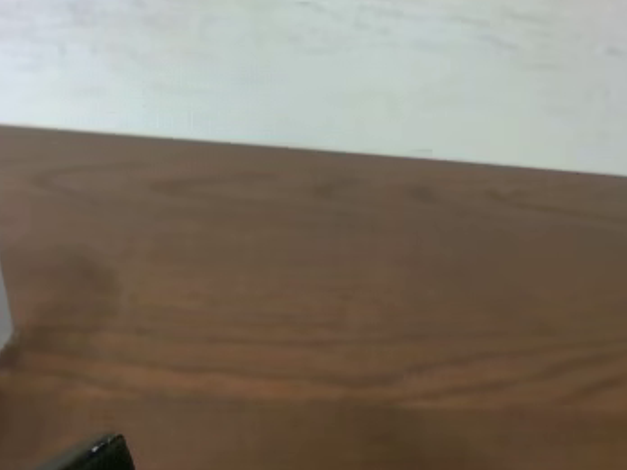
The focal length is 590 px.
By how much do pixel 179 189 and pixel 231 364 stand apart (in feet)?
0.745

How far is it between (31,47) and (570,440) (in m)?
0.562

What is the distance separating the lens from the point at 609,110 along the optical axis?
0.573m

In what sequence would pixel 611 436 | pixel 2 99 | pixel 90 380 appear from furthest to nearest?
pixel 2 99 > pixel 90 380 > pixel 611 436

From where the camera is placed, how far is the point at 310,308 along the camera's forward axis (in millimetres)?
395

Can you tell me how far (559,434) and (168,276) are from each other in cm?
27.5

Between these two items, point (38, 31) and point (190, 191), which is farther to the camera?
point (38, 31)

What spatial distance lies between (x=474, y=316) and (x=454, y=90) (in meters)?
0.272

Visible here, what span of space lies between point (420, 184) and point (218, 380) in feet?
1.000

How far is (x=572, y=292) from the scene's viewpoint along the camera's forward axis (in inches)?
16.51

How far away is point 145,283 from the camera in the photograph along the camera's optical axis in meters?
0.414

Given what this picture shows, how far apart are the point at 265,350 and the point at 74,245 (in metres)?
0.180

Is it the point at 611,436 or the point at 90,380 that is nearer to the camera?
the point at 611,436

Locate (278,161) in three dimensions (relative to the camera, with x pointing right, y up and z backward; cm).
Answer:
(-3.2, 7.2, -59.4)

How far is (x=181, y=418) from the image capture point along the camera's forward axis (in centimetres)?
31.3

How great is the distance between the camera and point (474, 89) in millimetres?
573

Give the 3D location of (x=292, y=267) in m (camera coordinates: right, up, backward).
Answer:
(-0.014, -0.024, -0.437)

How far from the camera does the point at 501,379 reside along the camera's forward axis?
33.9 cm

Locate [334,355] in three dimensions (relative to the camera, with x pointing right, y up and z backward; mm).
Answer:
(14, -74, -357)

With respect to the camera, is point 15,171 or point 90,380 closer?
point 90,380

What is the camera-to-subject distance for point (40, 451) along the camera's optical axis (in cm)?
29.6

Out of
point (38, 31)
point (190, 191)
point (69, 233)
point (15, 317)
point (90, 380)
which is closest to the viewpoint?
point (90, 380)

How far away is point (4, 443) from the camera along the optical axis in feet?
0.986
